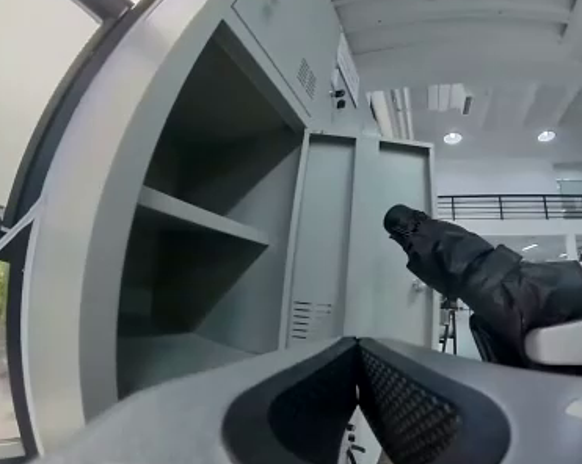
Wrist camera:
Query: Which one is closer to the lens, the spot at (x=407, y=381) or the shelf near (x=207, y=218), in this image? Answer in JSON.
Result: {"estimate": "spot at (x=407, y=381)"}
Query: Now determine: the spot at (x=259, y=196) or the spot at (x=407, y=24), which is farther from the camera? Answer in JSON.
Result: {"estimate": "spot at (x=407, y=24)"}
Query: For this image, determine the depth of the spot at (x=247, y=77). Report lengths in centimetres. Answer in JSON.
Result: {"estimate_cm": 32.5}
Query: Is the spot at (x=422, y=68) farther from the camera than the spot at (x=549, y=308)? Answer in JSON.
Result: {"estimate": true}
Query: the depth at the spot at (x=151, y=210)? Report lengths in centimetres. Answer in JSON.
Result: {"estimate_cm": 26.5}
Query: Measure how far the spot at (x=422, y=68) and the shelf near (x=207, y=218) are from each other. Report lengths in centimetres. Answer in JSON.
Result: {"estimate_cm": 192.7}
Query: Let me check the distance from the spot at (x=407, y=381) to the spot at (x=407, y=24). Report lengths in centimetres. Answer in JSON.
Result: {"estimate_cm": 213.6}
